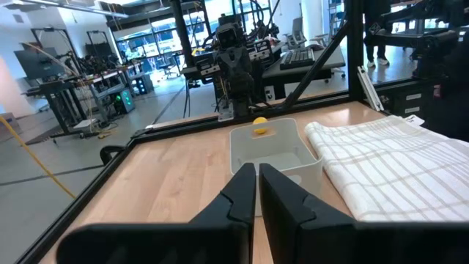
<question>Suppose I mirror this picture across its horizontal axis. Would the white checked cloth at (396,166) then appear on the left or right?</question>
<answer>right</answer>
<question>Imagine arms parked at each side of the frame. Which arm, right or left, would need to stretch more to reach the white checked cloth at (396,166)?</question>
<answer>left</answer>
